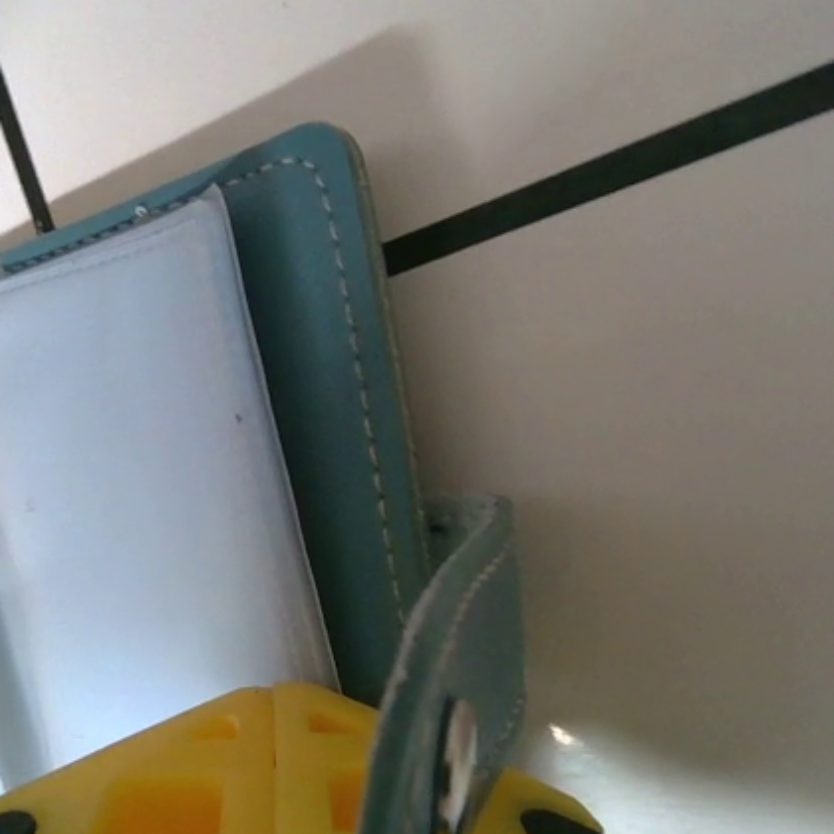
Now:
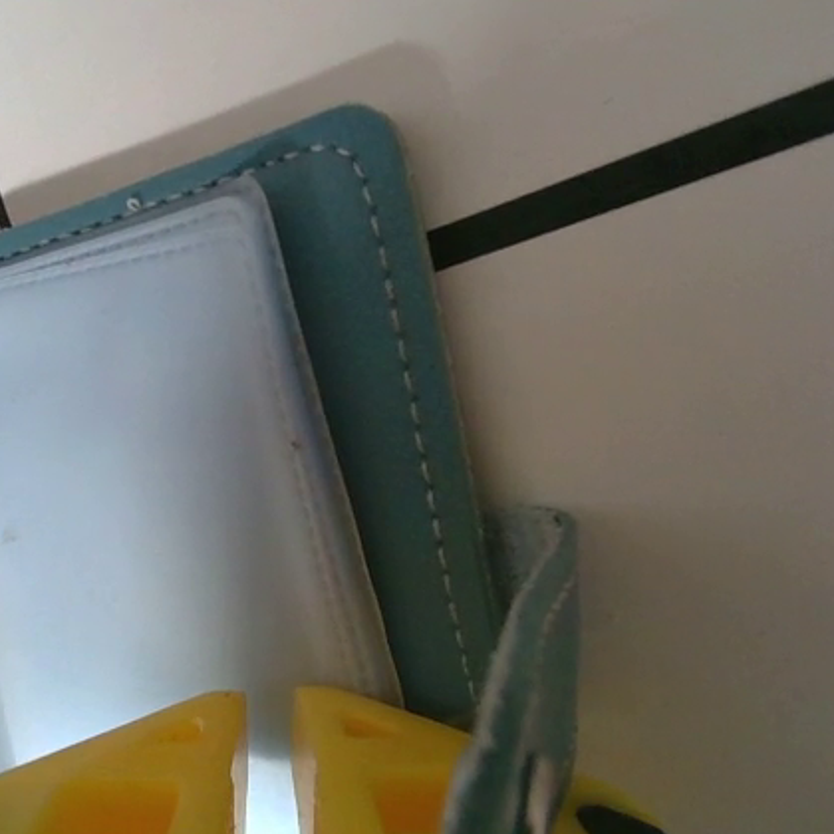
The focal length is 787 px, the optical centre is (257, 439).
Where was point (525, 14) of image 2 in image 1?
[482, 47]
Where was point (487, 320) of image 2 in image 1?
[456, 304]
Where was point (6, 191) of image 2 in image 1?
[52, 199]
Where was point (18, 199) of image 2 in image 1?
[61, 206]
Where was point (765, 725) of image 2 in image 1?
[697, 653]
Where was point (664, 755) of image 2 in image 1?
[614, 683]
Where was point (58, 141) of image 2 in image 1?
[97, 157]
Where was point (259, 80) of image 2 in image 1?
[265, 103]
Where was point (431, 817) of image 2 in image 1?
on the gripper
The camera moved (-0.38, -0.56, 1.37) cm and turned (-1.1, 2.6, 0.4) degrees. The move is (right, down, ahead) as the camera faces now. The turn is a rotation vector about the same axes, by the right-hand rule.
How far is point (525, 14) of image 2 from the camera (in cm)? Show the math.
Match in image 1: (482, 47)
Lens distortion: small
Corrected for the turn = (482, 47) rotated by (1.1, -2.6, -0.4) degrees = (443, 31)
Shift in x = 443 - 525 = -82 px
Pixels from centre = 443 - 257 = 186 px
Depth = (focal length * move right - pixels from centre * move ahead) / shift = (787 * (-0.38) - 186 * 1.37) / (-82) = (-299.06 - 254.82) / (-82) = -553.88 / (-82) = 6.8 cm
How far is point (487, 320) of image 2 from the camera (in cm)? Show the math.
Match in image 1: (456, 304)
Lens distortion: small
Corrected for the turn = (456, 304) rotated by (1.1, -2.6, -0.4) degrees = (418, 289)
Shift in x = 418 - 487 = -69 px
Pixels from centre = 418 - 257 = 161 px
Depth = (focal length * move right - pixels from centre * move ahead) / shift = (787 * (-0.38) - 161 * 1.37) / (-69) = (-299.06 - 220.57) / (-69) = -519.63 / (-69) = 7.5 cm
